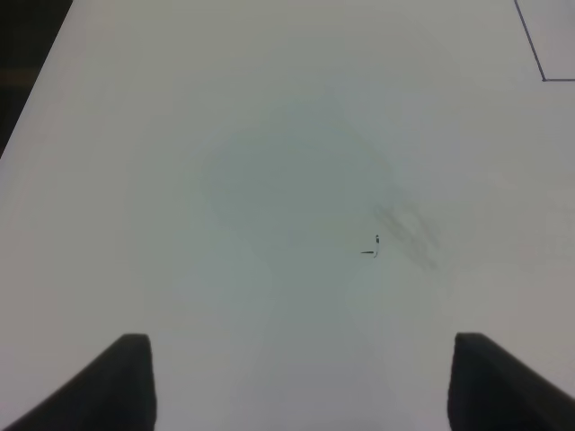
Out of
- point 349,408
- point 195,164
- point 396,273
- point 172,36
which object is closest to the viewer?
point 349,408

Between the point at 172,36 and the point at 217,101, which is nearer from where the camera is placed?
the point at 217,101

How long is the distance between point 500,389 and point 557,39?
0.547 metres

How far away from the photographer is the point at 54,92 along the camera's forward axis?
502 millimetres

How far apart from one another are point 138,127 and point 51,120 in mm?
77

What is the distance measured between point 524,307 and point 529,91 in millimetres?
226

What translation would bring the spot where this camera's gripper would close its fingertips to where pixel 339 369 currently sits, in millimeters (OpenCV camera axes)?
(26, 66, 226)

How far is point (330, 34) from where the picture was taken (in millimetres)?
554

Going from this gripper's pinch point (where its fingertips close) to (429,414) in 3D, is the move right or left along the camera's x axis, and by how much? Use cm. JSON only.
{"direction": "right", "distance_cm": 8.1}

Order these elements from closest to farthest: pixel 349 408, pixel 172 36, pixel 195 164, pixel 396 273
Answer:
pixel 349 408 < pixel 396 273 < pixel 195 164 < pixel 172 36

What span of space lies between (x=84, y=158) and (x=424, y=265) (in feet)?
0.938

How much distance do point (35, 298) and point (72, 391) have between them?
12.45 inches

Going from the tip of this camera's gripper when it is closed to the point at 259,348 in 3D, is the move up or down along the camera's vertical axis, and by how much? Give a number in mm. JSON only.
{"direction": "down", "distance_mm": 55}

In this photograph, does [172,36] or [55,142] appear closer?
[55,142]

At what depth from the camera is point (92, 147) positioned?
0.460 meters

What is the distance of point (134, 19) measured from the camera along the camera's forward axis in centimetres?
56.9

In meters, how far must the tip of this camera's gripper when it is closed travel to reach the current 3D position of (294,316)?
0.250

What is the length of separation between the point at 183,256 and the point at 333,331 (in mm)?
122

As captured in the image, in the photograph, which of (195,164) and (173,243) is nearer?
(173,243)

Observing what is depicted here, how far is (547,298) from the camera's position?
38.0 cm

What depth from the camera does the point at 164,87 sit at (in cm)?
50.5

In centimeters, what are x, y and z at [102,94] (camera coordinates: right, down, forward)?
(-17.2, -11.3, 49.9)

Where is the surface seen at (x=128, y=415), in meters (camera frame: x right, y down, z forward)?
(-0.031, 0.038, 0.105)

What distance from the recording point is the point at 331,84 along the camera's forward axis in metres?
0.508

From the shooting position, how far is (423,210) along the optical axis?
0.423m

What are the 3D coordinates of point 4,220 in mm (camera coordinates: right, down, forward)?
(-217, 1, 415)

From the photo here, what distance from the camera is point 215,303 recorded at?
0.376m
